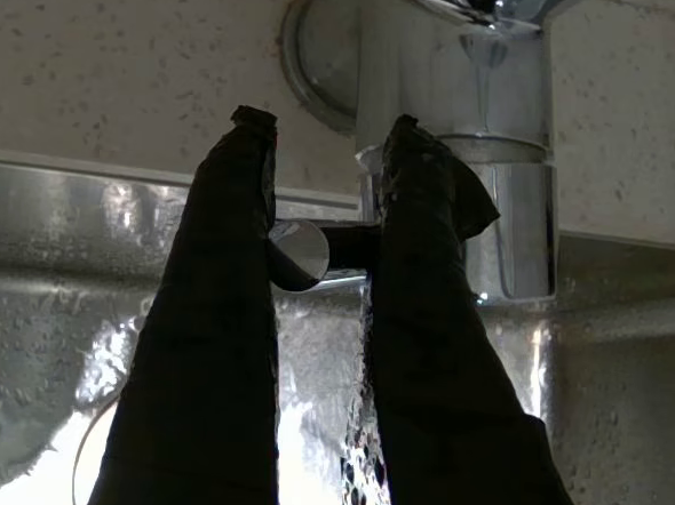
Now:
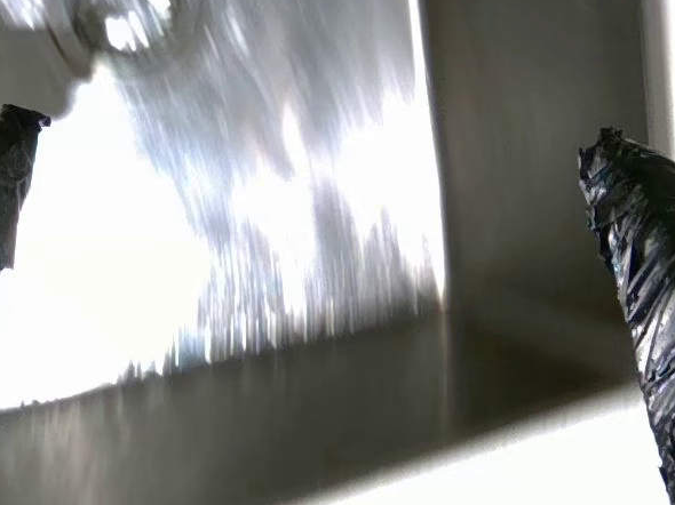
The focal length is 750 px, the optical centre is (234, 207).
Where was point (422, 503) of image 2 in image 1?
out of view
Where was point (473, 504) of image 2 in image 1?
out of view
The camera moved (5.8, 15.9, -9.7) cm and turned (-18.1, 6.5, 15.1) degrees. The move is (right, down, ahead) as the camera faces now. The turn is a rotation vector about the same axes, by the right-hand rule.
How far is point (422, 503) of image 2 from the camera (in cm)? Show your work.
Same point in image 1: out of view, so can't triangulate
Depth ≈ 38.5 cm
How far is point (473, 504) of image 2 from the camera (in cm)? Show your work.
Same point in image 1: out of view, so can't triangulate
Depth ≈ 39.8 cm
